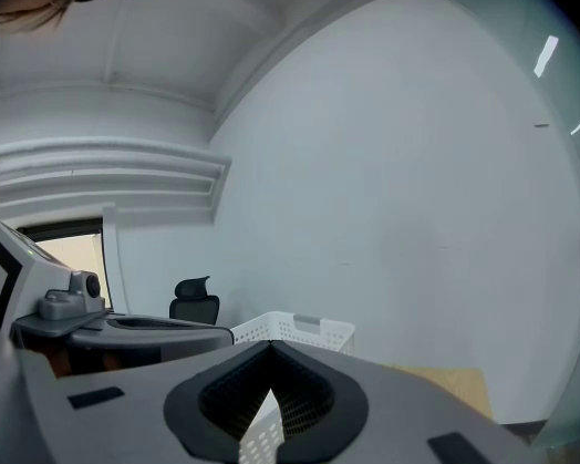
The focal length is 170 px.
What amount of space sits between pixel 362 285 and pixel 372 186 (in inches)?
17.56

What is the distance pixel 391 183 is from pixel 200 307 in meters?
1.263

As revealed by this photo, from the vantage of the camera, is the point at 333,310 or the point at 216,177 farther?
the point at 216,177

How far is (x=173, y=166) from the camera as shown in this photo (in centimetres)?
113.7

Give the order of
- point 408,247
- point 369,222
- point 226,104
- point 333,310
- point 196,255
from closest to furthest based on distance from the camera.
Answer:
point 408,247, point 369,222, point 333,310, point 196,255, point 226,104

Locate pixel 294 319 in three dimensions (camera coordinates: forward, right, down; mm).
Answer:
(386, 15, 219)

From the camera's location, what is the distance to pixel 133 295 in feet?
3.037

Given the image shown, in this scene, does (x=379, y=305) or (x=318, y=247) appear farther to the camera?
(x=318, y=247)

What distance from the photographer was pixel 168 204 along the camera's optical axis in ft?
4.280

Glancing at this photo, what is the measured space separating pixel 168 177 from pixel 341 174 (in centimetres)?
139.9

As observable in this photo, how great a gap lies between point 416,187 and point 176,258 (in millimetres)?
1686

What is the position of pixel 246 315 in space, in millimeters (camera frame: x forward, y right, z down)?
(1287, -370, 706)

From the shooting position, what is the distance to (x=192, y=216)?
144.8 cm

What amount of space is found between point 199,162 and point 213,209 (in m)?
0.472

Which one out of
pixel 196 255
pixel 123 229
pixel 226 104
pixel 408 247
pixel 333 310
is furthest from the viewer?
pixel 226 104

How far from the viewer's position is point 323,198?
855 mm

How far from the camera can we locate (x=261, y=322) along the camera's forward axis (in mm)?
408

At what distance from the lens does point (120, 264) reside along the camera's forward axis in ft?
2.978

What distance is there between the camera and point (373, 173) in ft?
2.301

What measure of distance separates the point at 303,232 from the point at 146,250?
1260 millimetres

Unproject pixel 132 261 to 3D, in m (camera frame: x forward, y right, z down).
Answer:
(0.983, -1.237, 0.197)

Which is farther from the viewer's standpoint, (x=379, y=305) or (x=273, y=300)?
(x=273, y=300)

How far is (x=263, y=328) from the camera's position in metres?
0.407
